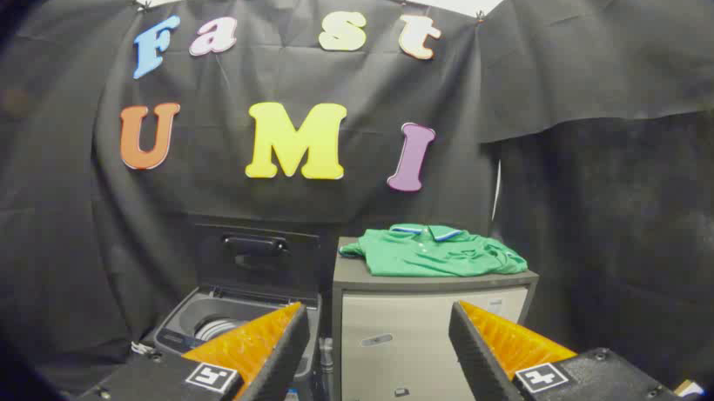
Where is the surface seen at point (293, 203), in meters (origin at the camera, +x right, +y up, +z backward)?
(-0.234, -0.011, -1.020)

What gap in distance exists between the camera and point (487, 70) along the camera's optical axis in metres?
0.990

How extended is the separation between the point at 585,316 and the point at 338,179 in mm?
996

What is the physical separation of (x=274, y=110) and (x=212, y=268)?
67.5 centimetres

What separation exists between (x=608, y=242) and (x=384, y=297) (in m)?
0.612

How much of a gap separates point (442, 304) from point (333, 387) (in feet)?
1.042

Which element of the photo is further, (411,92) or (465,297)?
(411,92)

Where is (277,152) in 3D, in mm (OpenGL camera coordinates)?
(-295, 199, -990)

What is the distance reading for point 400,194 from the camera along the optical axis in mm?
1071

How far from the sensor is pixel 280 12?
0.951m

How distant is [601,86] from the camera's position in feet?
1.453

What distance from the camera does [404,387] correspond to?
46.8 centimetres

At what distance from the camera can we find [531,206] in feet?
2.725

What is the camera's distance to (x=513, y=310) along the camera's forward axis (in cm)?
44.3

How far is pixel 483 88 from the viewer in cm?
101.5

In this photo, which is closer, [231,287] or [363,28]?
[231,287]

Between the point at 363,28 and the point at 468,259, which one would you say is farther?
the point at 363,28
